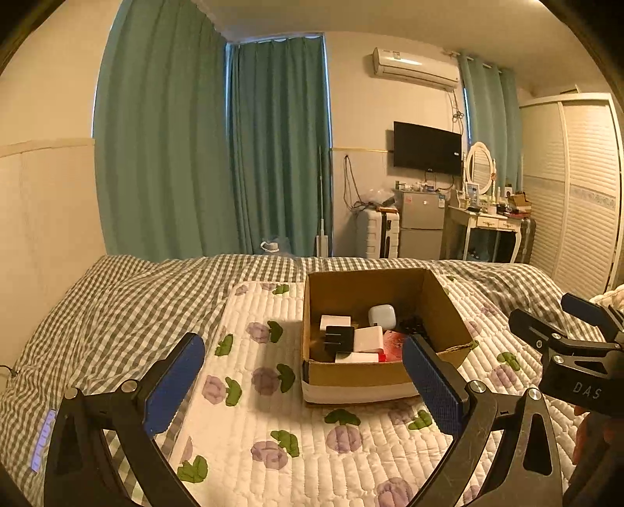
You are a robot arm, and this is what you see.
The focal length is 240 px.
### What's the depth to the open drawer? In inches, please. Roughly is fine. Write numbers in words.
No open drawer in view

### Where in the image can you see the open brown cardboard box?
(374, 374)

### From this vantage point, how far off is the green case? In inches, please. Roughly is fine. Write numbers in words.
Not in view

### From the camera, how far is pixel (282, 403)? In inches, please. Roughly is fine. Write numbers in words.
Eleven inches

